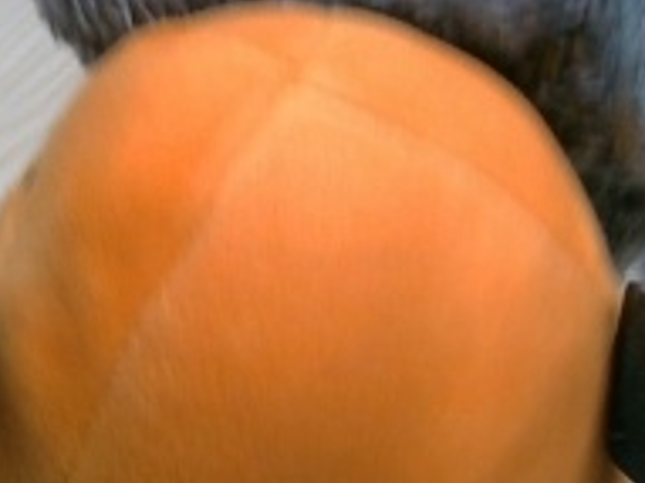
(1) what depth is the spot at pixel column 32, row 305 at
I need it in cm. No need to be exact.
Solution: 9
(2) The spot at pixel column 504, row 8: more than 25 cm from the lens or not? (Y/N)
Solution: N.
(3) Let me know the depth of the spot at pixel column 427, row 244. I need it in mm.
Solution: 84
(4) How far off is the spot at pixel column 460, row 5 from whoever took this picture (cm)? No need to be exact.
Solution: 12
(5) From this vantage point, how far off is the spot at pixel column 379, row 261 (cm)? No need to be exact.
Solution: 8
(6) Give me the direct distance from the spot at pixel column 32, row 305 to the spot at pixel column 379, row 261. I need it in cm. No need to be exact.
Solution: 4
